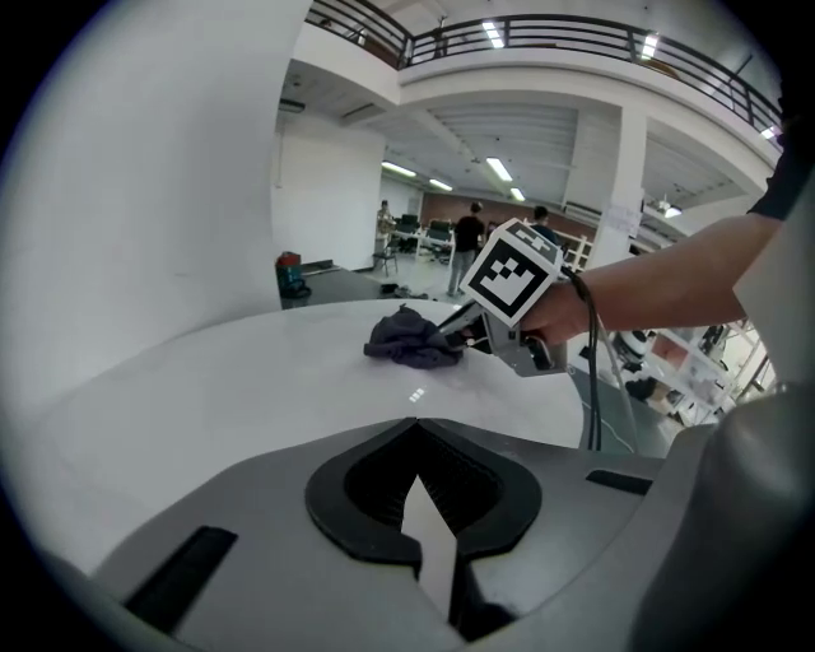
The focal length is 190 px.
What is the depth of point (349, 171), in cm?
262.7
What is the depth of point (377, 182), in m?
3.150
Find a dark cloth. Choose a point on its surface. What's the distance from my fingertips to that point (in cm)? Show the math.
Where the fingertips would meet: pixel (428, 412), depth: about 11.0 cm
Dark cloth: pixel (405, 338), depth: about 26.7 cm
Ahead = object depth - fingertip depth = 26.7 - 11.0 = 15.7 cm
Right of the fingertips: about -2.1 cm
Down from the fingertips: about -3.4 cm
Straight-line distance = sqrt(ahead^2 + right^2 + down^2) = sqrt(15.7^2 + (-2.1)^2 + (-3.4)^2) = 16.2 cm
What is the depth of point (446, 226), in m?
4.392
